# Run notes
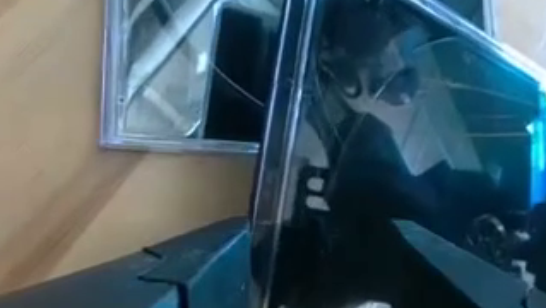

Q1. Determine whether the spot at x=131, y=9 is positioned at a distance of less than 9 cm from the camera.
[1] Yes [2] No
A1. [2] No

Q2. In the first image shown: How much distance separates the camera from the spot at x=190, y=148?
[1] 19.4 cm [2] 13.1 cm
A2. [2] 13.1 cm

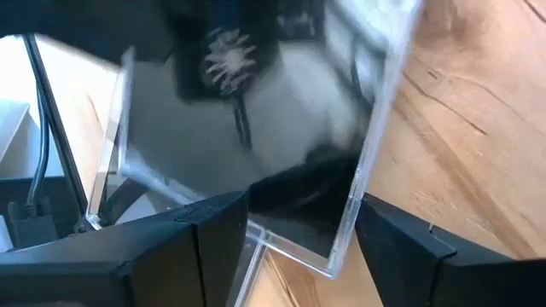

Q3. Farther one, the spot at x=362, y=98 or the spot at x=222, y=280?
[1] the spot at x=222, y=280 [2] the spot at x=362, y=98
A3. [2] the spot at x=362, y=98

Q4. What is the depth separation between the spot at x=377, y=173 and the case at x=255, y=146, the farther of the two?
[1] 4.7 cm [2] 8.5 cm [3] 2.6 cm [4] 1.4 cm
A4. [3] 2.6 cm

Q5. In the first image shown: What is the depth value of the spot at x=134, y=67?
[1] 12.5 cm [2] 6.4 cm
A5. [1] 12.5 cm

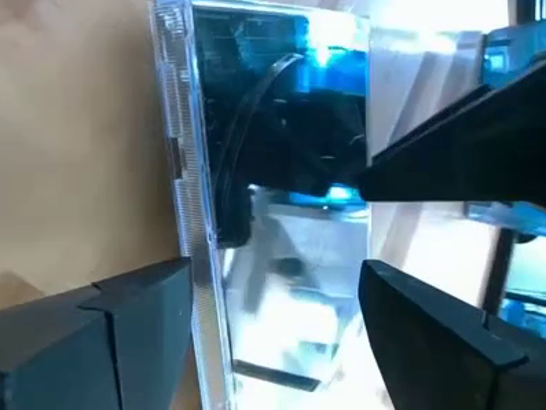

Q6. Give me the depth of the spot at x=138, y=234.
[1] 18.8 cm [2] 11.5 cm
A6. [2] 11.5 cm

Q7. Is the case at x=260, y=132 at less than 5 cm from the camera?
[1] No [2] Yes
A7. [1] No

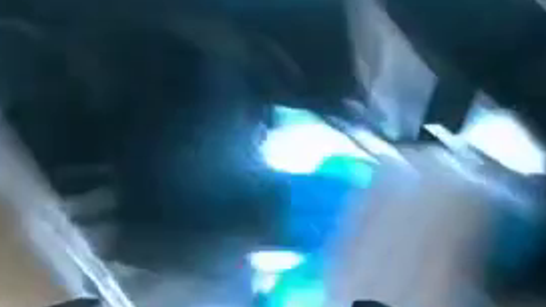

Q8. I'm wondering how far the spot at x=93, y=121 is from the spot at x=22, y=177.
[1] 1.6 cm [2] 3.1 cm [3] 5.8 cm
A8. [1] 1.6 cm

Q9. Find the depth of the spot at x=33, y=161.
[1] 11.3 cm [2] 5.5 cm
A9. [1] 11.3 cm

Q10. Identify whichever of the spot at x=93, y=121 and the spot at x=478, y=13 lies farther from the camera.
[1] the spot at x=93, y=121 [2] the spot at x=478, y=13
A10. [2] the spot at x=478, y=13

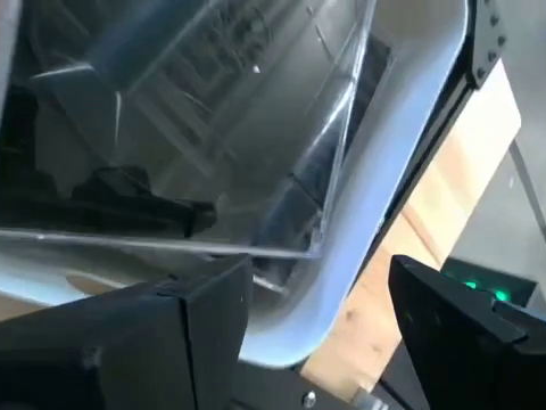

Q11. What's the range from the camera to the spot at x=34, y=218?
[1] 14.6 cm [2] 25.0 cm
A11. [1] 14.6 cm

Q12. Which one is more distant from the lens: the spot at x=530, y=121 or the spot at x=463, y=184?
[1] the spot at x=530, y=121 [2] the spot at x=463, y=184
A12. [1] the spot at x=530, y=121

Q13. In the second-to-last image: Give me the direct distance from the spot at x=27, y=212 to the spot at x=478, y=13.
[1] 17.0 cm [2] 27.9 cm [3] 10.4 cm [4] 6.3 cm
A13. [3] 10.4 cm

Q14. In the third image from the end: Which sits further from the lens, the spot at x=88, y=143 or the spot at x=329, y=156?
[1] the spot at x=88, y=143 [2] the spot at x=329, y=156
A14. [2] the spot at x=329, y=156

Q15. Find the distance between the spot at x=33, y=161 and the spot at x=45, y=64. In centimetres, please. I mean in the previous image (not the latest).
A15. 1.8 cm

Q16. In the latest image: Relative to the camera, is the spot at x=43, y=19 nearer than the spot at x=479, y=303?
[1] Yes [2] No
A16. [2] No

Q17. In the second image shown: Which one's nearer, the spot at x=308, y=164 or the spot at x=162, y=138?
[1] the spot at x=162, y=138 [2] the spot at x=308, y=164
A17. [2] the spot at x=308, y=164

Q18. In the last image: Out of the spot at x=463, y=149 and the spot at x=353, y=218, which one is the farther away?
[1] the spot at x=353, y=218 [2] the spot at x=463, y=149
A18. [2] the spot at x=463, y=149

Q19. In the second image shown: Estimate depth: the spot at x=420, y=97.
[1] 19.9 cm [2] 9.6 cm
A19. [2] 9.6 cm

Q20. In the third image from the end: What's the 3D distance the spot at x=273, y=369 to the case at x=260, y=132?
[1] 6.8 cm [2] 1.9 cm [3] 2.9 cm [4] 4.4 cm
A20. [1] 6.8 cm

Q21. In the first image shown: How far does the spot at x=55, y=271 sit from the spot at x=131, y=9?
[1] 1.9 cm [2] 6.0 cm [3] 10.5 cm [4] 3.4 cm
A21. [2] 6.0 cm

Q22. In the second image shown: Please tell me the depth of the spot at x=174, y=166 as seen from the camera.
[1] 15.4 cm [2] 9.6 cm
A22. [1] 15.4 cm

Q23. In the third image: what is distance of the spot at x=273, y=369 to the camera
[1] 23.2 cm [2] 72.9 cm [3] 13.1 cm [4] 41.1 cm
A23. [3] 13.1 cm

